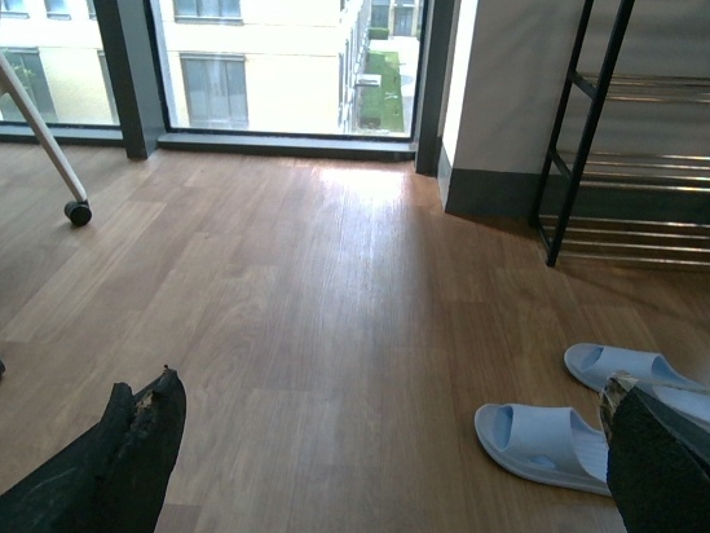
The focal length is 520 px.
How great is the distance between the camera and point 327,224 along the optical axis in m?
1.23

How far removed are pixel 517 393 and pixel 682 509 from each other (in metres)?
0.74

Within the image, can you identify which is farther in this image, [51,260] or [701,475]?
[51,260]

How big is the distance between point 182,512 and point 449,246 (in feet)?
2.55

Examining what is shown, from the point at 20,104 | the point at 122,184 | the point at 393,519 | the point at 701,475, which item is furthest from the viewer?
the point at 122,184

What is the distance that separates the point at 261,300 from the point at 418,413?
371 mm

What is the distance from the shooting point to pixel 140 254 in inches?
42.47

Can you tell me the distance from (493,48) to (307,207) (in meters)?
0.56

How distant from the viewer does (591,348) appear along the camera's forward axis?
2.750 ft

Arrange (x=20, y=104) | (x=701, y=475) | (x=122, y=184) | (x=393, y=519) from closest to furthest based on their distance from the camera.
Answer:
(x=701, y=475) < (x=393, y=519) < (x=20, y=104) < (x=122, y=184)

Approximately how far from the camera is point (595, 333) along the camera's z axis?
2.973 feet

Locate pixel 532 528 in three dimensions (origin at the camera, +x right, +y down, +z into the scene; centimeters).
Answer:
(20.7, 30.5, 59.4)

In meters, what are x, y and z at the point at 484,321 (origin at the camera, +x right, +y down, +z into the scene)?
(0.230, 0.098, 0.923)

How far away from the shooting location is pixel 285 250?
111.7cm

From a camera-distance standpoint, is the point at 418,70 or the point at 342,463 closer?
the point at 342,463

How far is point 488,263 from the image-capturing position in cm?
110.3

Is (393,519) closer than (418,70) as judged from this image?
Yes

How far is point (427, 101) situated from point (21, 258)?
107.3 centimetres

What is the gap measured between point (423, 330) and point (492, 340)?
0.12m

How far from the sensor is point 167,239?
1137 mm

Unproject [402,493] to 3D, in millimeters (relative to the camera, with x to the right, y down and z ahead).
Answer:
(59, 278, 625)

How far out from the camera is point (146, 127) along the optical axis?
5.181 feet

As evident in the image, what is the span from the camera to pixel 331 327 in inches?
35.10
